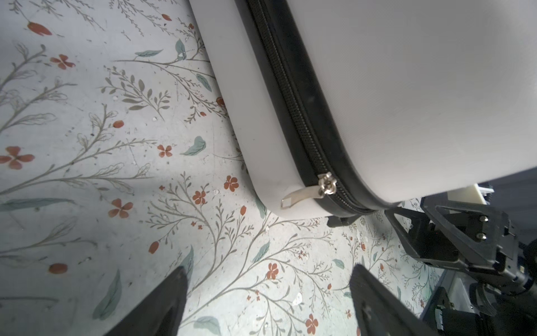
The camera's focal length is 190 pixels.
> Does hugging the right side of the frame give more or less clearance from the luggage than hugging the left side?
less
> When the luggage is dragged toward the photo's centre, which side of it trails, left or right?
right
